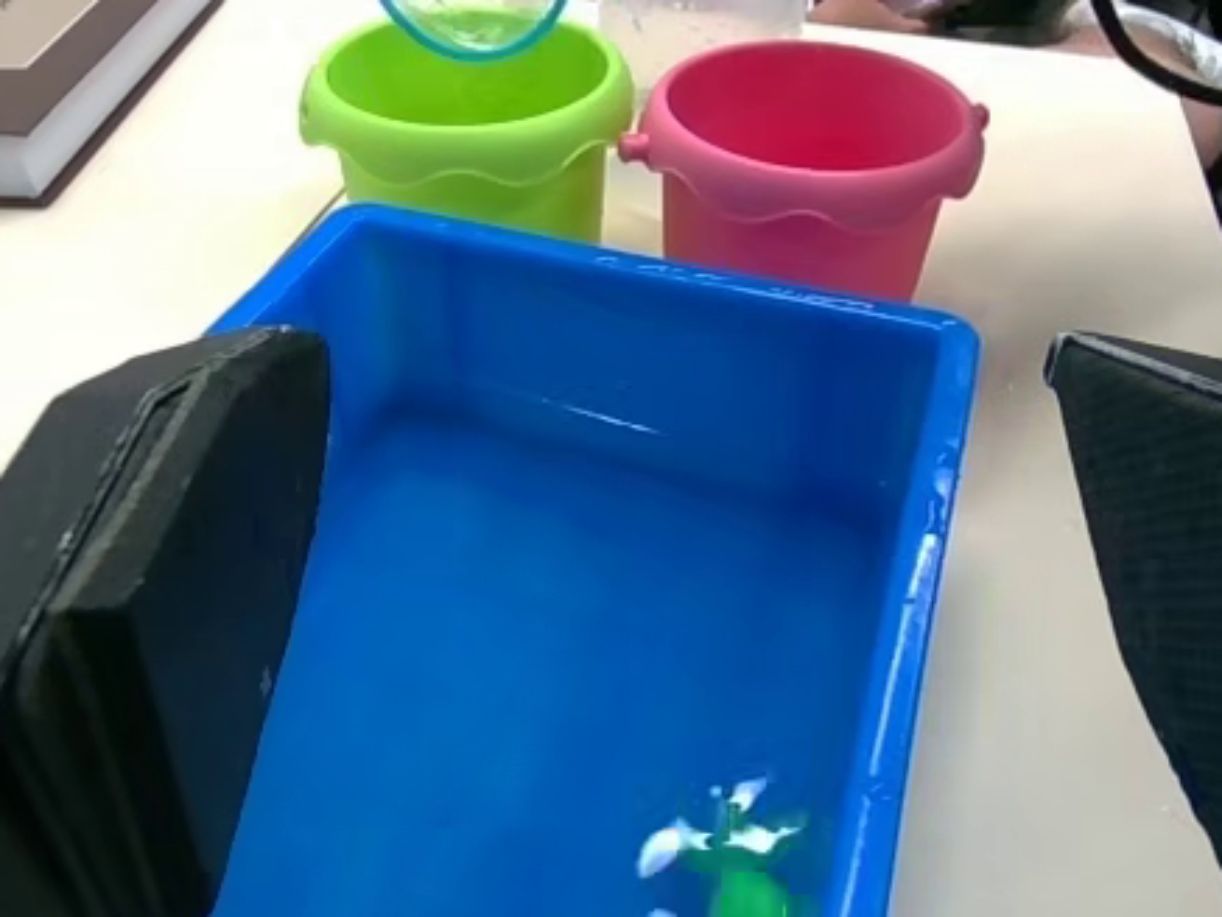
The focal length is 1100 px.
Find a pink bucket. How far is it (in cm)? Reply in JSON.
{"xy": [809, 180], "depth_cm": 32.4}
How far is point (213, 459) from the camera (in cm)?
6.8
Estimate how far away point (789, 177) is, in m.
0.325
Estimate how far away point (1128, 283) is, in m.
0.442
